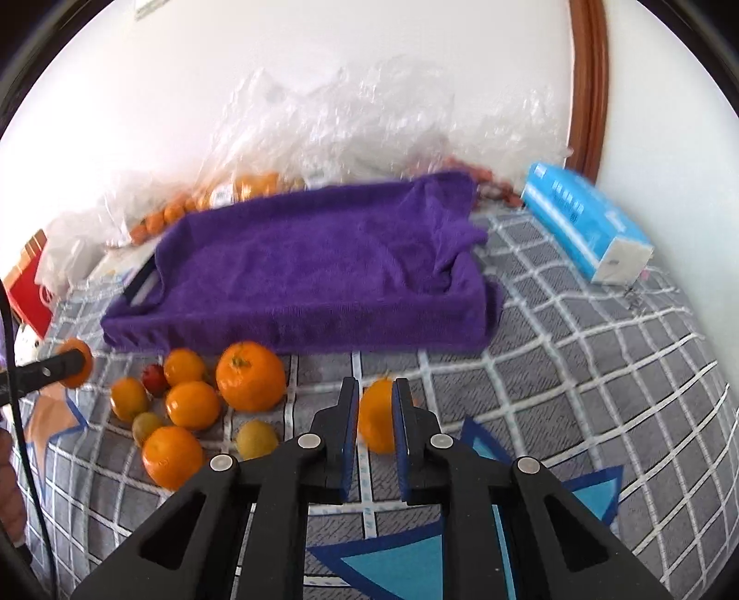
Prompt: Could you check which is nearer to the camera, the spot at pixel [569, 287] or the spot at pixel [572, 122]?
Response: spot at pixel [569, 287]

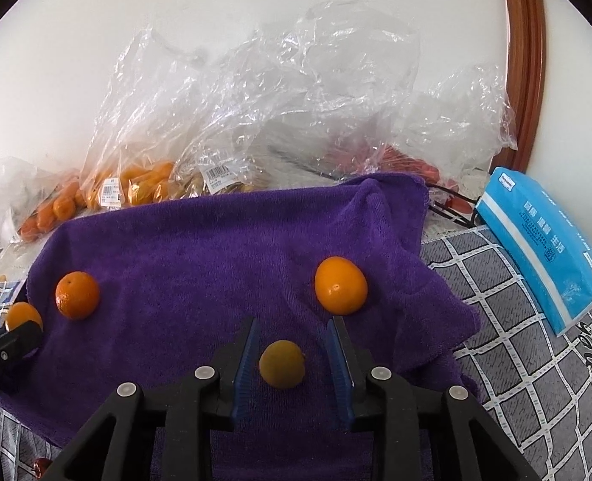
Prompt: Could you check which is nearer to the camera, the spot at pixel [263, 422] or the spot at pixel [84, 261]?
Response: spot at pixel [263, 422]

